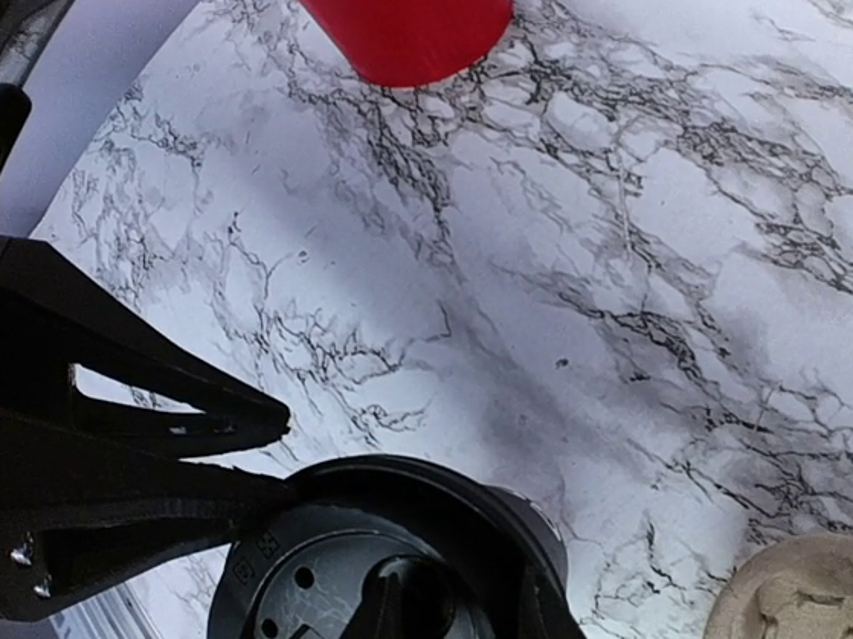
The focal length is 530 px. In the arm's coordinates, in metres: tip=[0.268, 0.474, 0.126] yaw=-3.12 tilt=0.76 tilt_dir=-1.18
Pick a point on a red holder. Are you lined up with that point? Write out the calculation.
Red holder: at (408, 28)
Spot straight below the gripper: (460, 599)
Offset right in the picture ≈ -0.047 m
Offset up in the picture ≈ 0.226 m
Picture right, in the arm's axes = (cos(yaw), sin(yaw)) = (cos(-3.12), sin(-3.12)) = (-1.000, -0.022)
Picture up, in the arm's axes = (-sin(yaw), cos(yaw)) = (0.022, -1.000)
Move = offset right * picture right + offset up * picture up = -0.047 * (-1.000, -0.022) + 0.226 * (0.022, -1.000) = (0.052, -0.225) m
Target = tip + move = (0.268, 0.474) + (0.052, -0.225) = (0.320, 0.249) m
Length of the move = sqrt(0.052^2 + (-0.225)^2) = 0.231 m
Lined up (within 0.02 m)? 0.231 >= 0.02, so no
